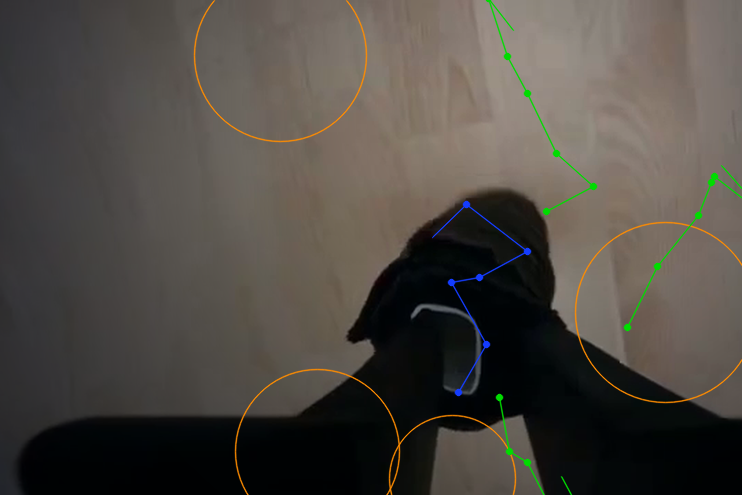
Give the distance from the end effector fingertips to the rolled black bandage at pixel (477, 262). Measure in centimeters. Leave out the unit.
1.7
